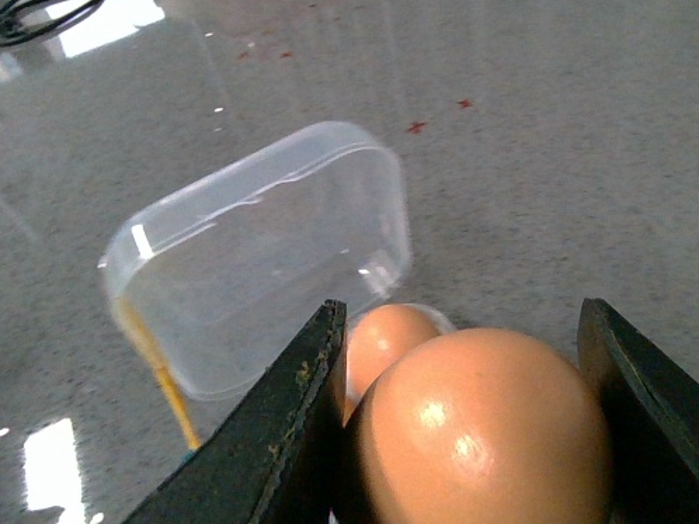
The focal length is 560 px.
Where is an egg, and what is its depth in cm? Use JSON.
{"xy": [480, 429], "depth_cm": 7.2}
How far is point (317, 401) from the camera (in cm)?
7.5
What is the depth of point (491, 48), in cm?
50.1
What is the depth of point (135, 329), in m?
0.168
